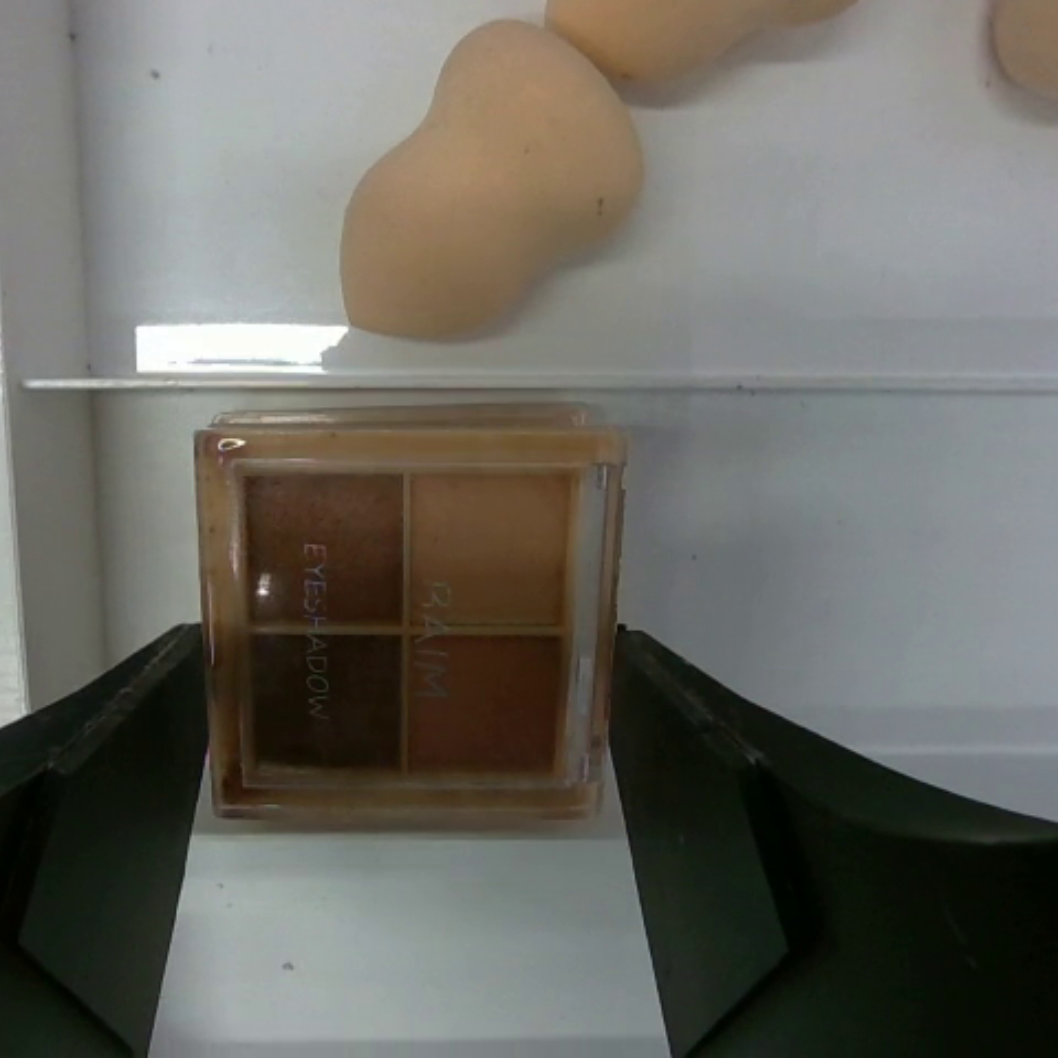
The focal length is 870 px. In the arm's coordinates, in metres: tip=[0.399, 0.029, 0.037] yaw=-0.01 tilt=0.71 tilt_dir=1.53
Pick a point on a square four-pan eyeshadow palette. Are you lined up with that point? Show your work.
Square four-pan eyeshadow palette: pixel (411, 607)
Spot straight below the gripper: (406, 647)
Offset right in the picture ≈ 0.001 m
Offset up in the picture ≈ 0.008 m
Picture right, in the arm's axes = (cos(yaw), sin(yaw)) = (cos(-0.01), sin(-0.01)) = (1.000, -0.010)
Picture up, in the arm's axes = (-sin(yaw), cos(yaw)) = (0.010, 1.000)
Move = offset right · picture right + offset up · picture up = 0.001 · (1.000, -0.010) + 0.008 · (0.010, 1.000) = (0.001, 0.008) m
Target = tip + move = (0.399, 0.029) + (0.001, 0.008) = (0.400, 0.037) m
Length of the move = √(0.001² + 0.008²) = 0.008 m
Lined up (within 0.02 m)? 0.008 < 0.02, so yes
